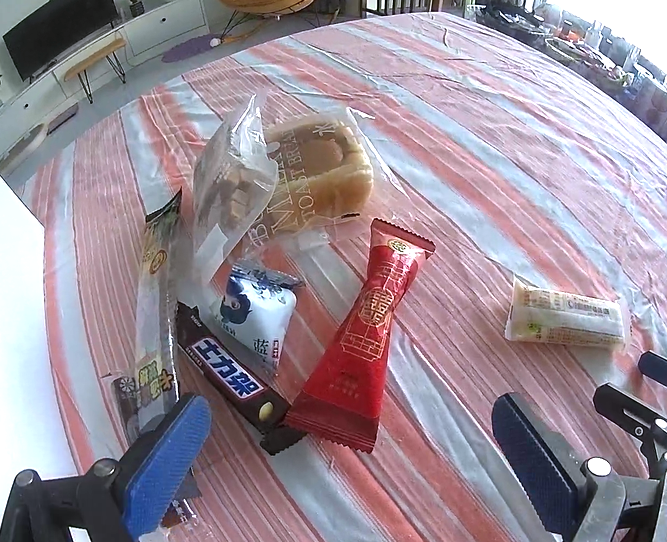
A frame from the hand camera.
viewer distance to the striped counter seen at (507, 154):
26.9cm
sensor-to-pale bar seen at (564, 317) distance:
16.9cm
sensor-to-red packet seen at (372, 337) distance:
15.6cm
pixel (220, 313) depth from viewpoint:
17.0cm
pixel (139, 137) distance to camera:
32.4cm
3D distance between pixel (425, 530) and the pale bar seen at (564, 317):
14.9cm
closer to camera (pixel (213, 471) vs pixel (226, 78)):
pixel (213, 471)
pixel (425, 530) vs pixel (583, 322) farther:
pixel (583, 322)
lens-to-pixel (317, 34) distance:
45.2cm
